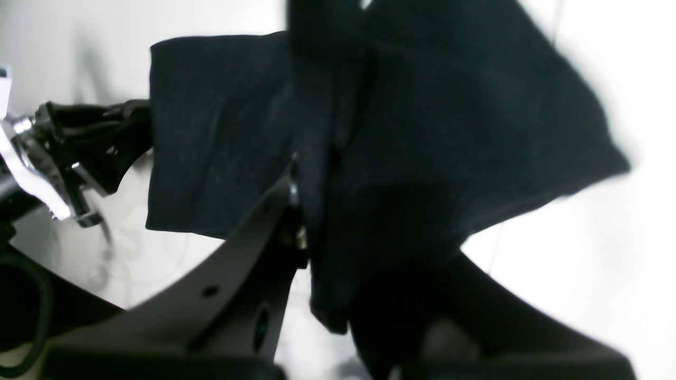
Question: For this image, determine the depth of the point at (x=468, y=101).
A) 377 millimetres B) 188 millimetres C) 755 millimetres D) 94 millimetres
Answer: B

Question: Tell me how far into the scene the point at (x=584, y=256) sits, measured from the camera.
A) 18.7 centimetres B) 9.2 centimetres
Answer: A

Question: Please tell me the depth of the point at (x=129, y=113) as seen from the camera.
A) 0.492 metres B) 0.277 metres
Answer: B

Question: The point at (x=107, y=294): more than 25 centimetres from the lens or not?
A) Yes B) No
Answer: A

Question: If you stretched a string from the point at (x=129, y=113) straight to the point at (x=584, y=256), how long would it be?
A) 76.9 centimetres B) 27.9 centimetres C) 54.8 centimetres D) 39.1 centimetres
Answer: D

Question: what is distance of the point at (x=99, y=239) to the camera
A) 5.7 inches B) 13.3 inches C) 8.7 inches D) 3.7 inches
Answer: B

